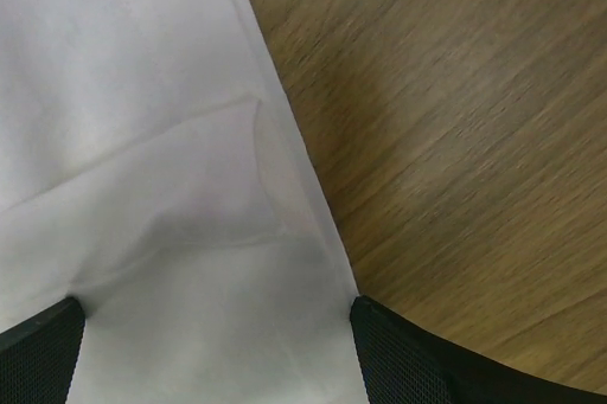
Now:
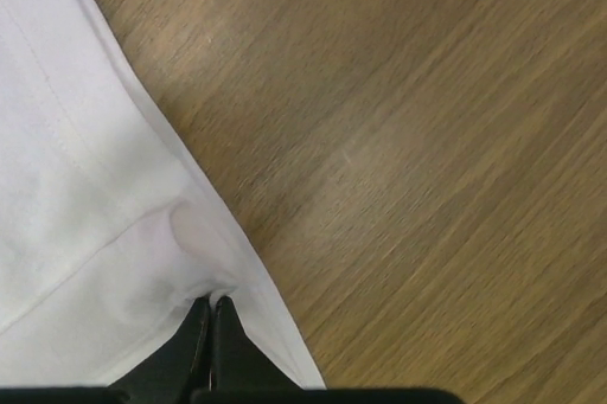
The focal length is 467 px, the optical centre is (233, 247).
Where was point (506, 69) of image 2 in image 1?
out of view
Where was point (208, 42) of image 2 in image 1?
out of view
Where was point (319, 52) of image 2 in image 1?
out of view
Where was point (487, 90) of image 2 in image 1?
out of view
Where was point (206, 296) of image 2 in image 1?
moved
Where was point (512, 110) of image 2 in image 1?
out of view
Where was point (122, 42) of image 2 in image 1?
out of view
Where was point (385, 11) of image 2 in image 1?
out of view
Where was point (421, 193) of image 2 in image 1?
out of view
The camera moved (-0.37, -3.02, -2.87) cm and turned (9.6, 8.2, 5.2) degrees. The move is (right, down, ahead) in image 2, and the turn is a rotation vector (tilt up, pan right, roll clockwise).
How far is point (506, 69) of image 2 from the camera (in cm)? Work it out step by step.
Same point in image 1: out of view, so can't triangulate
Estimated depth ≈ 15.0 cm
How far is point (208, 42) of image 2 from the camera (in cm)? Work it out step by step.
Same point in image 1: out of view, so can't triangulate
Estimated depth ≈ 13.9 cm
